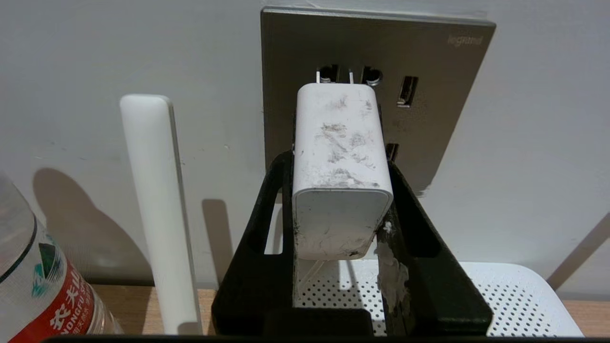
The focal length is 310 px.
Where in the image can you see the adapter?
(339, 167)

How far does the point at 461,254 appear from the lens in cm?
21.1

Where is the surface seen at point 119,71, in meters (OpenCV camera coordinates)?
(-0.080, -0.045, 0.130)

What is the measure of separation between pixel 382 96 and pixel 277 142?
0.050 meters

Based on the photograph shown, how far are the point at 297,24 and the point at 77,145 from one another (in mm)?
127

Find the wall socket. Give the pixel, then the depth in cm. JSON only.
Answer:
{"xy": [429, 95], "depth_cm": 12.7}

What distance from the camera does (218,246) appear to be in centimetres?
20.3

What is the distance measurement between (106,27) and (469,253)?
9.37 inches

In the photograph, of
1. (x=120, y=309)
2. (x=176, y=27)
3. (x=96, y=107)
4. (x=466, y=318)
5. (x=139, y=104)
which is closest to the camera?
(x=466, y=318)

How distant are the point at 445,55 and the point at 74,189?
0.200m

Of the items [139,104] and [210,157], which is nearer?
[139,104]

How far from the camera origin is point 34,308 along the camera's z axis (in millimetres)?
112

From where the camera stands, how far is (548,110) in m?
0.141

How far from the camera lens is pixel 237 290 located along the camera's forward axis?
6.6 cm

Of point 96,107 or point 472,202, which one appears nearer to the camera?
point 96,107

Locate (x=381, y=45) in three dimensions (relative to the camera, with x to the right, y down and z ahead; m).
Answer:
(0.027, -0.048, 0.114)

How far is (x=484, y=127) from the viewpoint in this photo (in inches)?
5.78

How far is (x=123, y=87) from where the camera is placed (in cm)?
13.5

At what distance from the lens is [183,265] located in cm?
10.7
